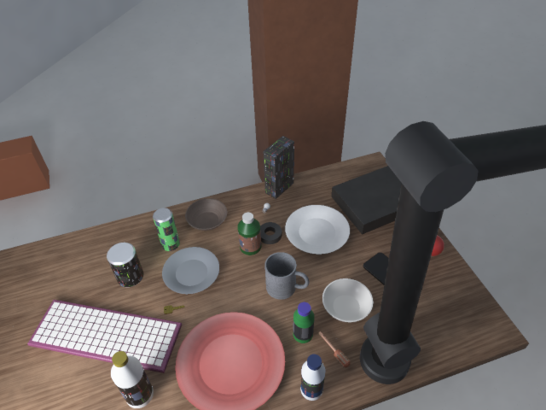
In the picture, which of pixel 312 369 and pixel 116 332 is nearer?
pixel 312 369

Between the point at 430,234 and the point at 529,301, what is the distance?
1.908 m

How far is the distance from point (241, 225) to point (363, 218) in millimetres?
360

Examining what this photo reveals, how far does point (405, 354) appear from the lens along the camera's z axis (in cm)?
104.1

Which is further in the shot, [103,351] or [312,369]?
[103,351]

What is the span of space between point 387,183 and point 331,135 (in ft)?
3.888

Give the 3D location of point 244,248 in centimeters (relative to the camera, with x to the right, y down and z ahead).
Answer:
(-8.0, 12.4, 136.6)

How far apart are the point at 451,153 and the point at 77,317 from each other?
3.313 feet

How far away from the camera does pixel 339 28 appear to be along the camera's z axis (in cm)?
219.9

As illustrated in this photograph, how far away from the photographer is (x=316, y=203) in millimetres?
1512

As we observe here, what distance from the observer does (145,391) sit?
41.87 inches

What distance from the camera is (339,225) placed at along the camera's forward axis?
4.705 feet

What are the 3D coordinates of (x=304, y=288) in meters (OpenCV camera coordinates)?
(0.086, 0.223, 1.301)

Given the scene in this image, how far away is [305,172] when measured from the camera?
1608 mm

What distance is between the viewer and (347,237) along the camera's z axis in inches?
54.89

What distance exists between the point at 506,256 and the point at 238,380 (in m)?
1.899

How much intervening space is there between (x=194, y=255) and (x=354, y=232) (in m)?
0.468

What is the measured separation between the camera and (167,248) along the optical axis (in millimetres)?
1384

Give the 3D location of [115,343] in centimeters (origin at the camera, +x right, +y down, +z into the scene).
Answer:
(-38.5, 33.9, 118.3)

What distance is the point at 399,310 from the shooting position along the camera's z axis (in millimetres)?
922

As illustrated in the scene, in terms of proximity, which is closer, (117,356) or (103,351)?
(117,356)
